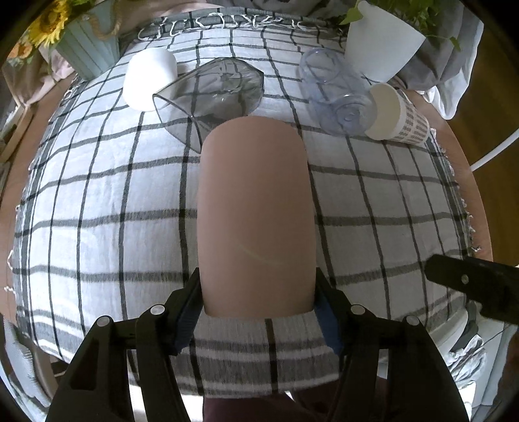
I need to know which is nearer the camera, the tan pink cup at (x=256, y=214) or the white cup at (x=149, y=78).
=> tan pink cup
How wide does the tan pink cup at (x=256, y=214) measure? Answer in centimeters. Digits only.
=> 5.8
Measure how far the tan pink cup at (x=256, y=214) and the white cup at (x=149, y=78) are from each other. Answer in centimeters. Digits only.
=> 18.5
